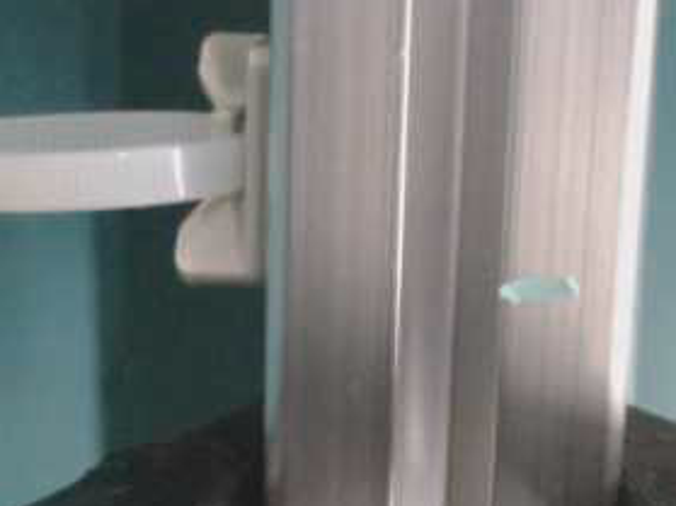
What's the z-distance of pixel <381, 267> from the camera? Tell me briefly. About 12.2 cm from the camera.
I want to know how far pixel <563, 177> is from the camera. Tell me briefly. Somewhere near 12.0 cm.
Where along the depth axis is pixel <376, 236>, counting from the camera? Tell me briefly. I'd estimate 12.1 cm.
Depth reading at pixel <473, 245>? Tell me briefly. Close to 12.2 cm.
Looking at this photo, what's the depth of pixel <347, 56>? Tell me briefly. It's 12.0 cm away.
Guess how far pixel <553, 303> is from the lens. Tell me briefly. It's roughly 12.1 cm from the lens.
